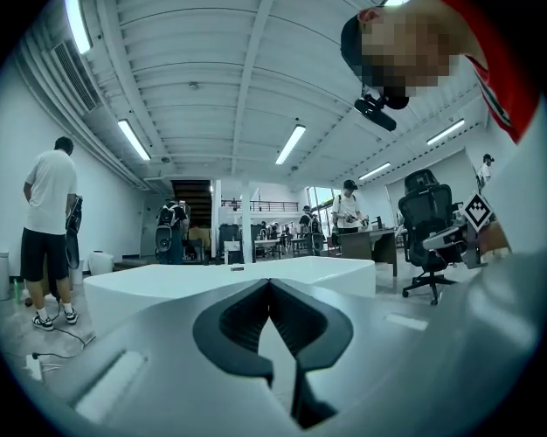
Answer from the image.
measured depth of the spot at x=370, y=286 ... 0.60 m
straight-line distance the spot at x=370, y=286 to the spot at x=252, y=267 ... 0.84 m
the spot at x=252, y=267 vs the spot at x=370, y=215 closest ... the spot at x=252, y=267
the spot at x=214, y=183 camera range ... 3.83 m
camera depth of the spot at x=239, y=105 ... 1.61 m
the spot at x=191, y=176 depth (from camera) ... 3.32 m
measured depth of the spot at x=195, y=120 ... 1.84 m
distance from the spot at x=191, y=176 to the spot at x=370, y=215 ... 6.52 m
